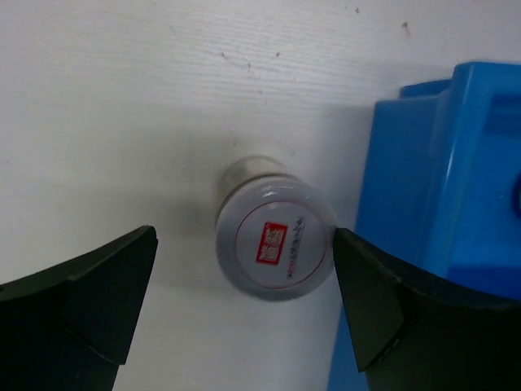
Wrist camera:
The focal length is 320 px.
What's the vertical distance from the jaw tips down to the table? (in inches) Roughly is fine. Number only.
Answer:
4
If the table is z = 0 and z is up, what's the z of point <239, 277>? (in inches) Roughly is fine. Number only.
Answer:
4
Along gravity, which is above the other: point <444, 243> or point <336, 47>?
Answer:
point <444, 243>
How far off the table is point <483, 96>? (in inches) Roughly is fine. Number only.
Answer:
4
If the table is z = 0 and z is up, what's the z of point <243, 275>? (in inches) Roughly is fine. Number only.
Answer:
4
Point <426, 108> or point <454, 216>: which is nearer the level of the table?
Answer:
point <426, 108>
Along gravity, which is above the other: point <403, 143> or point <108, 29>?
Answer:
point <403, 143>
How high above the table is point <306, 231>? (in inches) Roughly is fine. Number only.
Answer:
4
